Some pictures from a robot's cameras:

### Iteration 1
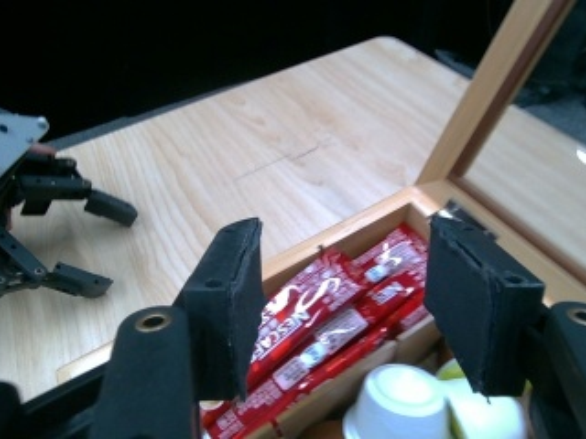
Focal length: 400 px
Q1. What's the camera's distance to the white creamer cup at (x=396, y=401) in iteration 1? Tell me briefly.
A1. 175 millimetres or so.


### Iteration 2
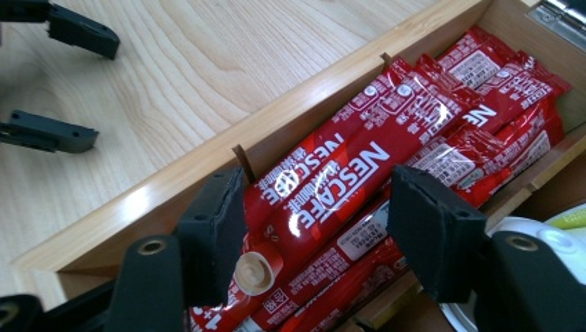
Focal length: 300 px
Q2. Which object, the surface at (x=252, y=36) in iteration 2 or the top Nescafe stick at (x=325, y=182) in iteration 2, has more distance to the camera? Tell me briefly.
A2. The more distant is the surface at (x=252, y=36) in iteration 2.

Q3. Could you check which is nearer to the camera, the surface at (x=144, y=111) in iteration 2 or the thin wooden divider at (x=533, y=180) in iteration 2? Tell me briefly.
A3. The thin wooden divider at (x=533, y=180) in iteration 2, by the look of it.

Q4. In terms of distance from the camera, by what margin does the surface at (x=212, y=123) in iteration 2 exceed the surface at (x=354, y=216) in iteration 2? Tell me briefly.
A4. It's 90 millimetres deeper.

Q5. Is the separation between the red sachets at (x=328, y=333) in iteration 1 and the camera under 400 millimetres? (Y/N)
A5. Y.

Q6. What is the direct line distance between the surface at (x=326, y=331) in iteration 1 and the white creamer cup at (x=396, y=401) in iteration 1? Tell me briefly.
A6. About 47 millimetres.

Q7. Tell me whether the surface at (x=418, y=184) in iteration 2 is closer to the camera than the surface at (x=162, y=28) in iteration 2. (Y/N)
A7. Y.

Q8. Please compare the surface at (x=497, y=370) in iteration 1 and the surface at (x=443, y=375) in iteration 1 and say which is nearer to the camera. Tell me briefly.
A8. I'd say the surface at (x=497, y=370) in iteration 1.

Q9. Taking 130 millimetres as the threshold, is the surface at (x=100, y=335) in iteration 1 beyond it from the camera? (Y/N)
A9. Y.

